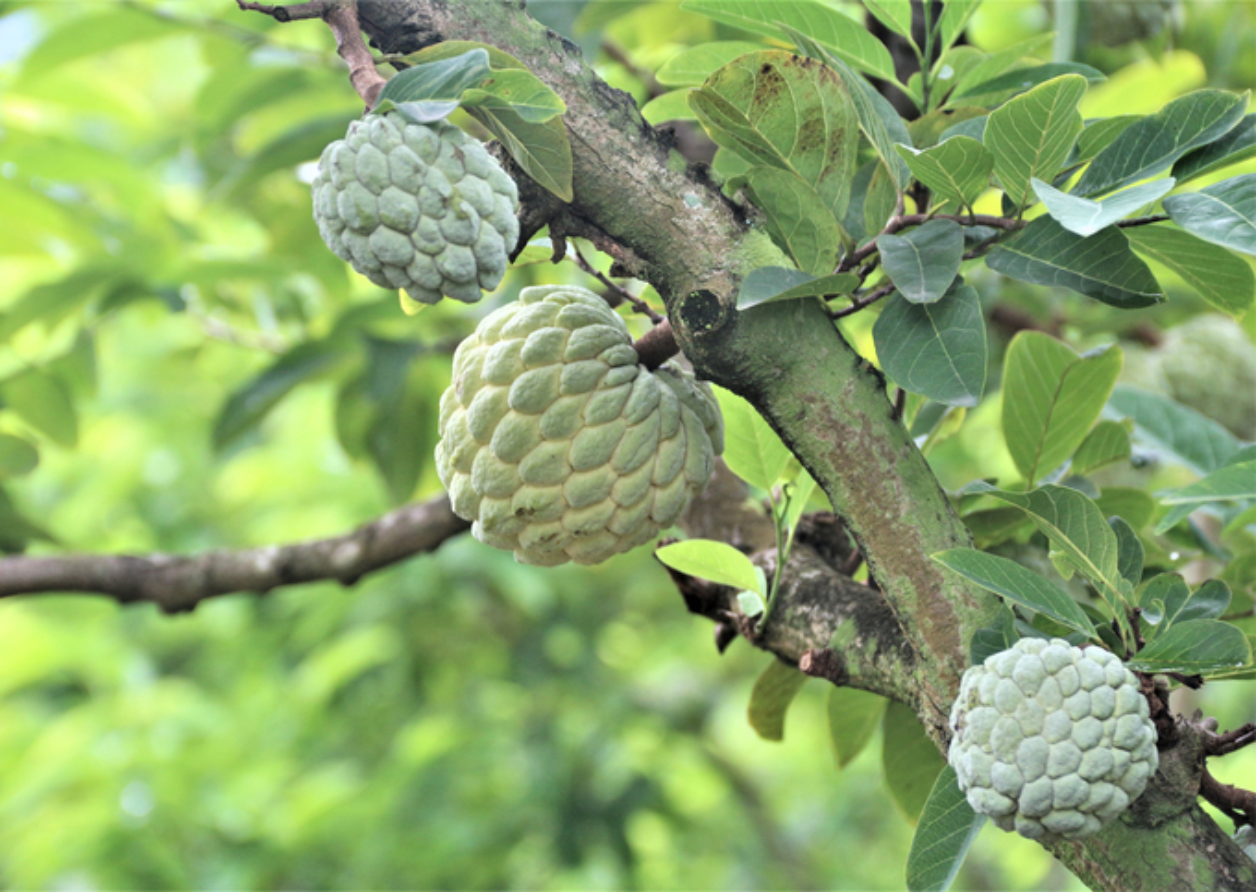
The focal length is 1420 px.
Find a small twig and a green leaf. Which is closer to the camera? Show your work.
Small twig: pixel (617, 290), depth ≈ 51.4 cm
Green leaf: pixel (1077, 265), depth ≈ 42.4 cm
Compare the depths: 42.4 < 51.4
Answer: green leaf
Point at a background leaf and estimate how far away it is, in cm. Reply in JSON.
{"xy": [935, 346], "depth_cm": 42.7}
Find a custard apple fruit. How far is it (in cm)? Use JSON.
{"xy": [569, 433], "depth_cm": 46.2}
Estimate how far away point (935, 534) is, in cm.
44.2
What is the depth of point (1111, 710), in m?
0.39
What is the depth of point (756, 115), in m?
0.43
